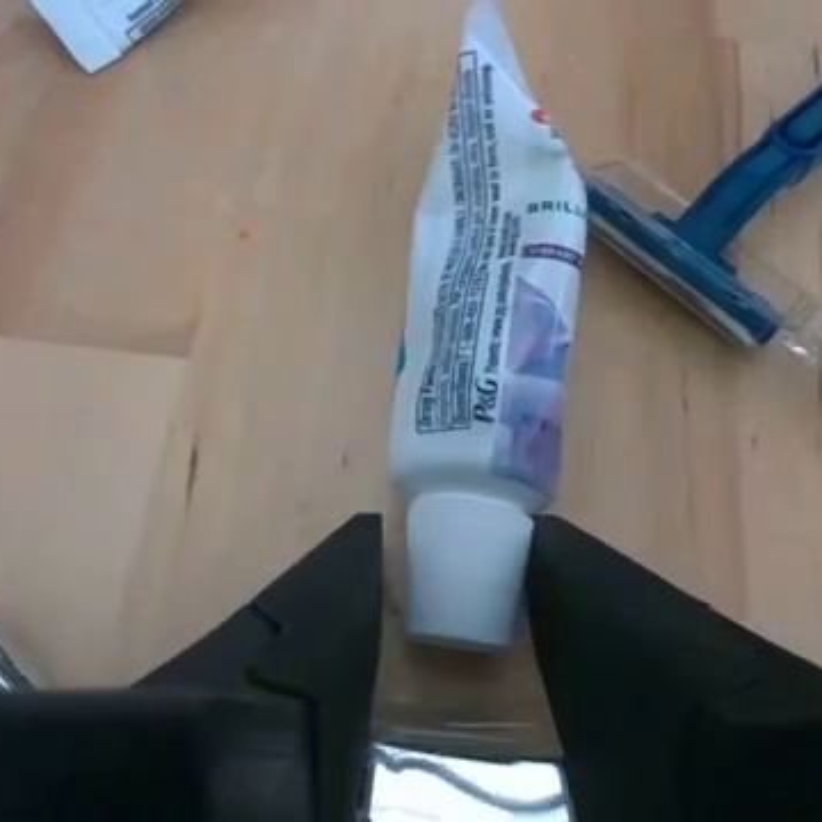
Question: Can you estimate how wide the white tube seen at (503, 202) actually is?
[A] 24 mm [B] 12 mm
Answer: [A] 24 mm

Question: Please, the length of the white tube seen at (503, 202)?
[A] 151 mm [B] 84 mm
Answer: [B] 84 mm

